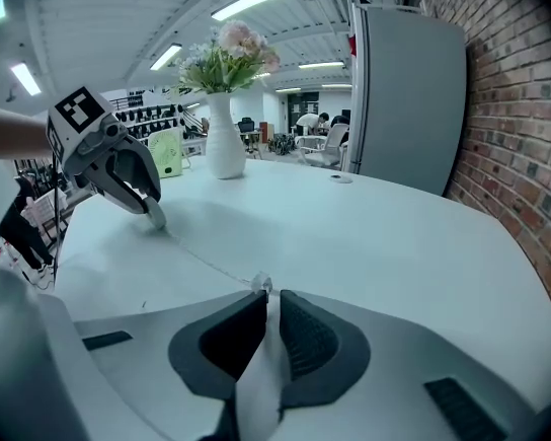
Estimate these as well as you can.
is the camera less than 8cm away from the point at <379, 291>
no
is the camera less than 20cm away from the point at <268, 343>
yes
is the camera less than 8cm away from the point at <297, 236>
no
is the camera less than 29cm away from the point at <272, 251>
yes
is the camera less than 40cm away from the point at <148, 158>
yes
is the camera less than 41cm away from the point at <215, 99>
yes
